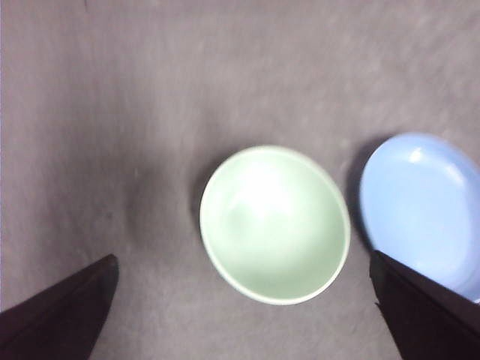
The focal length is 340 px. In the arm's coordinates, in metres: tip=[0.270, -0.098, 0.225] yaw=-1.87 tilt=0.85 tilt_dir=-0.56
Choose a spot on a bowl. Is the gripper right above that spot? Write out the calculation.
Bowl: pixel (275, 223)
Going straight down, the gripper lands at: (183, 311)
Offset right in the picture ≈ 0.086 m
Offset up in the picture ≈ 0.085 m
Picture right, in the arm's axes = (cos(yaw), sin(yaw)) = (cos(-1.87), sin(-1.87)) = (-0.295, -0.956)
Picture up, in the arm's axes = (-sin(yaw), cos(yaw)) = (0.956, -0.295)
Move = offset right * picture right + offset up * picture up = 0.086 * (-0.295, -0.956) + 0.085 * (0.956, -0.295) = (0.056, -0.107) m
Target = tip + move = (0.270, -0.098) + (0.056, -0.107) = (0.326, -0.205) m
Distance to move = sqrt(0.056^2 + (-0.107)^2) = 0.121 m
Lined up (within 0.02 m)? 0.121 >= 0.02, so no
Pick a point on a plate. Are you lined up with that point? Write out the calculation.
Plate: pixel (420, 211)
Going straight down, the gripper lands at: (183, 311)
Offset right in the picture ≈ 0.271 m
Offset up in the picture ≈ 0.117 m
Picture right, in the arm's axes = (cos(yaw), sin(yaw)) = (cos(-1.87), sin(-1.87)) = (-0.295, -0.956)
Picture up, in the arm's axes = (-sin(yaw), cos(yaw)) = (0.956, -0.295)
Move = offset right * picture right + offset up * picture up = 0.271 * (-0.295, -0.956) + 0.117 * (0.956, -0.295) = (0.032, -0.294) m
Target = tip + move = (0.270, -0.098) + (0.032, -0.294) = (0.302, -0.392) m
Distance to move = sqrt(0.032^2 + (-0.294)^2) = 0.296 m
Lined up (within 0.02 m)? 0.296 >= 0.02, so no
